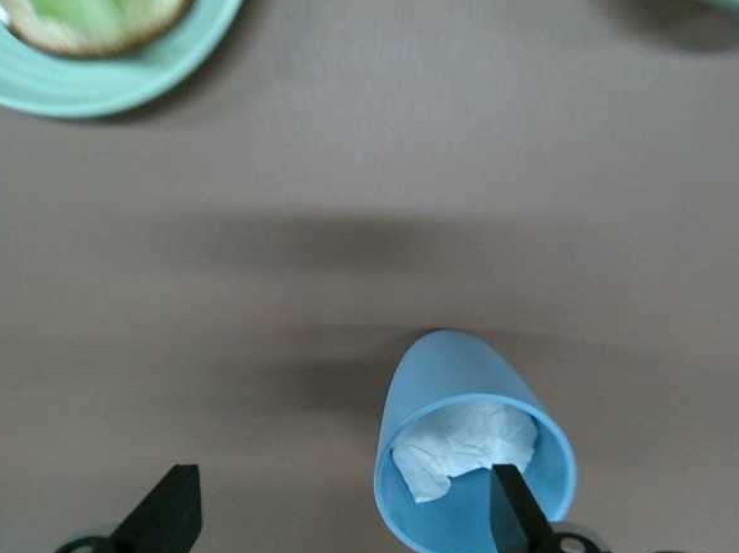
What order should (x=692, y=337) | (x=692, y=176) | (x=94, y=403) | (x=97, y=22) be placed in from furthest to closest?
(x=94, y=403) > (x=692, y=337) > (x=692, y=176) > (x=97, y=22)

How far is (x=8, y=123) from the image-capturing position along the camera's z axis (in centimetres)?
26.4

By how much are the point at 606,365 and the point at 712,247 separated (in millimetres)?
87

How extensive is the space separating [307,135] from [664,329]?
22.9 centimetres

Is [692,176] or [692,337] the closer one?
[692,176]

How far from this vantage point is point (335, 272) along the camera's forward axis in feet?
0.911

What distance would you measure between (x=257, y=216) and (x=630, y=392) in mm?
241

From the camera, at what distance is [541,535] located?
0.110m

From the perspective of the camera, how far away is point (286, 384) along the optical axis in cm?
29.6

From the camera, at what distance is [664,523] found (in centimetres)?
31.1

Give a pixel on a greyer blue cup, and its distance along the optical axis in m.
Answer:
(476, 476), 0.244 m

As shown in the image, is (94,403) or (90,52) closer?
(90,52)

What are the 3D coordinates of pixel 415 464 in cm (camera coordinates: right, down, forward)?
(2.2, 9.0, 23.3)

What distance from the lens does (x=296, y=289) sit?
281 millimetres

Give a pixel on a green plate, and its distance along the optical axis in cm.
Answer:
[121, 85], 24.4 cm

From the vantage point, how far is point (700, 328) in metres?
0.278

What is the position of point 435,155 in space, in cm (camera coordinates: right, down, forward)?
(3.5, -6.3, 26.0)

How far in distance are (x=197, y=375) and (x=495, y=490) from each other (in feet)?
0.687

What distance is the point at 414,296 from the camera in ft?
0.917
